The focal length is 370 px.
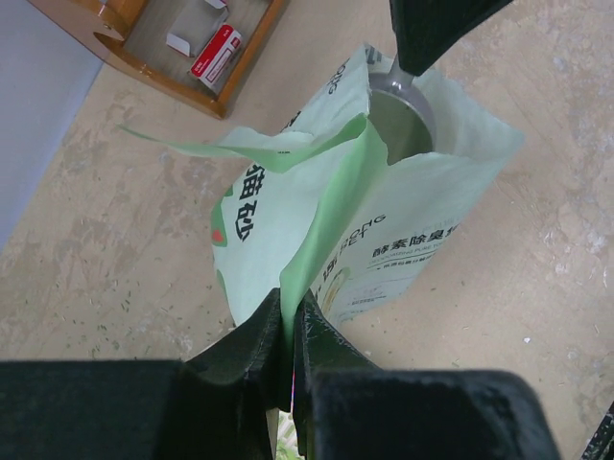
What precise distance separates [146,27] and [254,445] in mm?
540

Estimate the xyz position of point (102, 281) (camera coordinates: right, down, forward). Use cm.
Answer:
(-26.2, 6.0, 46.3)

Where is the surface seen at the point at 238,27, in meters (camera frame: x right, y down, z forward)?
(-0.090, -0.253, 0.454)

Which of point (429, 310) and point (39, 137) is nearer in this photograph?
point (429, 310)

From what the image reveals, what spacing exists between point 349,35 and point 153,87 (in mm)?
252

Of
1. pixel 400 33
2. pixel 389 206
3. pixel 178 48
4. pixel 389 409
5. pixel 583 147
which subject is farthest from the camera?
pixel 178 48

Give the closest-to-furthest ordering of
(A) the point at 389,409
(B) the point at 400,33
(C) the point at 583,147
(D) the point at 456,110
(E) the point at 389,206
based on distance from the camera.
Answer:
(A) the point at 389,409, (B) the point at 400,33, (E) the point at 389,206, (D) the point at 456,110, (C) the point at 583,147

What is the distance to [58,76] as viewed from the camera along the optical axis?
0.45 metres

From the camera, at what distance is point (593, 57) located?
1.299ft

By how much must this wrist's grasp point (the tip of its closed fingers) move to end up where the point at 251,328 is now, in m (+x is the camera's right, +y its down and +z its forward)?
(-0.008, 0.001, -0.048)

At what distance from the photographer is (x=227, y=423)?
2.00 inches

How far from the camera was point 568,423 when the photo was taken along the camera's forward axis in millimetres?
375

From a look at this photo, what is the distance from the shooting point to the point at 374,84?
0.684ft

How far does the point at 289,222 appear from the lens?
0.686 feet

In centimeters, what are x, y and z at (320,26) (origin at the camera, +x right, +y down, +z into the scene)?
(1.1, -24.8, 44.4)

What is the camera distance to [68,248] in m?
0.47

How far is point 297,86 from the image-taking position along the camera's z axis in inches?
17.42

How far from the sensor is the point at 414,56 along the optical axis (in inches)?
6.95

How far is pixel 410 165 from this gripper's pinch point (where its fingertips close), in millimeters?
89

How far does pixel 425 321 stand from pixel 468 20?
1.025 ft

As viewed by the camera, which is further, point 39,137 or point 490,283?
point 39,137

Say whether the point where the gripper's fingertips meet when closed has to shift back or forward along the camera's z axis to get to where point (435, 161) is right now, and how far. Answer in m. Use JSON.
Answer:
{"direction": "forward", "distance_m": 0.043}

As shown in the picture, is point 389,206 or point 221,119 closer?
point 389,206

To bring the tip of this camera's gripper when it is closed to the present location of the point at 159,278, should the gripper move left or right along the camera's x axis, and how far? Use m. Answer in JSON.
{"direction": "left", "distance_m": 0.176}

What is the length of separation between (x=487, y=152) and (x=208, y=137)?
334 millimetres

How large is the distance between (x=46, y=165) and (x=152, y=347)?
10.97 inches

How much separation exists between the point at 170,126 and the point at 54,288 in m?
0.26
